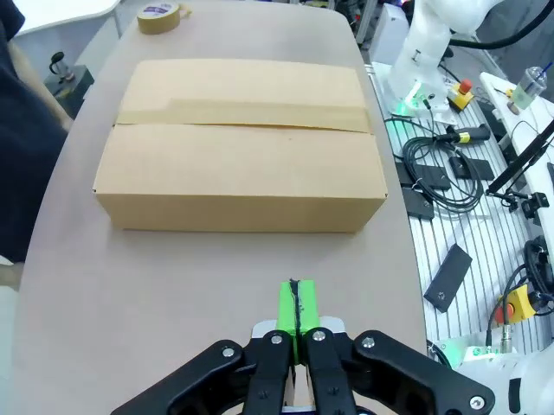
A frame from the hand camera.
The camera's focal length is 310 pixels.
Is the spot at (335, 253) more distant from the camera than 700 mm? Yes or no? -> No.
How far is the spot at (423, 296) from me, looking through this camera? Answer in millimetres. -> Close to 559 mm.
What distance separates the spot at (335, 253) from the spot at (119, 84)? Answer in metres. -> Best guess: 0.527 m.
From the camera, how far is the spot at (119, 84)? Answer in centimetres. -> 55.0 cm, roughly.
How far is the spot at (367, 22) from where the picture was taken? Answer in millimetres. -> Close to 2060 mm.
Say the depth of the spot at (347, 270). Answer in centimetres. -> I'd say 42.0 cm.
